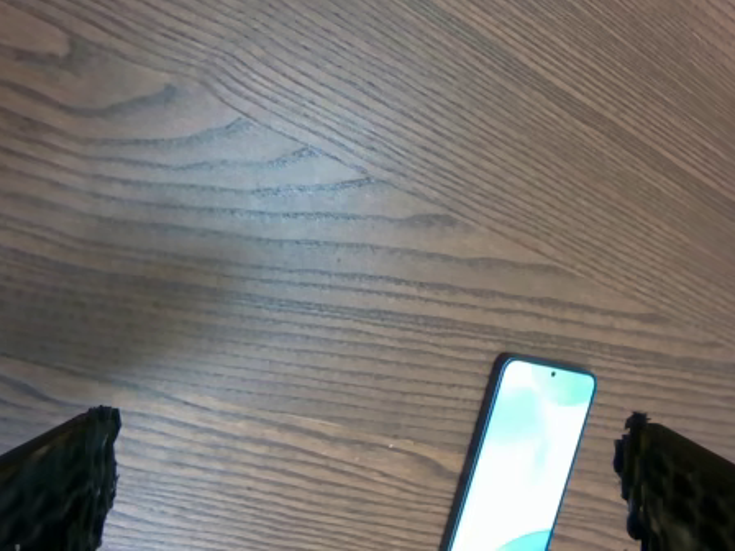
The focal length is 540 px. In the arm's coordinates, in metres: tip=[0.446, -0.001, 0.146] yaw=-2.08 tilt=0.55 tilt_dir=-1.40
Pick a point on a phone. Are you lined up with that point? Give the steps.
Phone: at (540, 389)
Where the gripper would land: (222, 294)
Offset right in the picture ≈ 0.176 m
Offset up in the picture ≈ -0.067 m
Picture right, in the arm's axes = (cos(yaw), sin(yaw)) = (cos(-2.08), sin(-2.08)) = (-0.487, -0.873)
Picture up, in the arm's axes = (-sin(yaw), cos(yaw)) = (0.873, -0.487)
Move = offset right * picture right + offset up * picture up = 0.176 * (-0.487, -0.873) + (-0.067) * (0.873, -0.487) = (-0.144, -0.121) m
Goal = tip + move = (0.446, -0.001) + (-0.144, -0.121) = (0.302, -0.122) m
Distance to move = sqrt((-0.144)^2 + (-0.121)^2) = 0.188 m
Lined up (within 0.02 m)? 0.188 >= 0.02, so no
